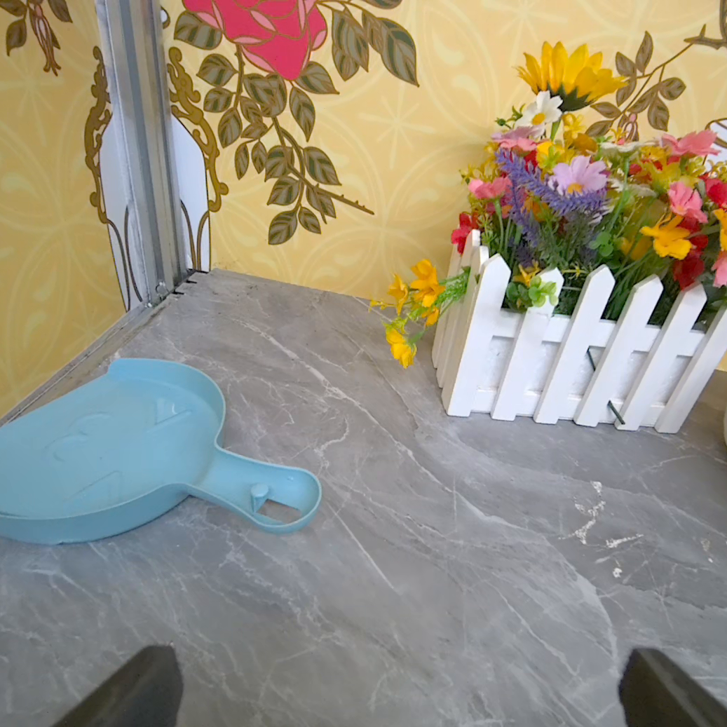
Query: how far do the fingers have to go forward to get to the white picket flower box at (512, 360)
Use a full sentence.
Result: Projected onto the approach axis, the distance from the fingertips to the white picket flower box at (512, 360) comes to 10.1in.
Query: State the lateral offset of the white picket flower box at (512, 360) with respect to the gripper tips. Use a full sentence.
Result: Centering the tool tip on the white picket flower box at (512, 360) calls for a sideways translation of 3.4in right.
Query: Find: distance between gripper tips and the blue dustpan at (101, 460). Tell me briefly.
Result: Distance from the fingertips to the blue dustpan at (101, 460): 9.8in.
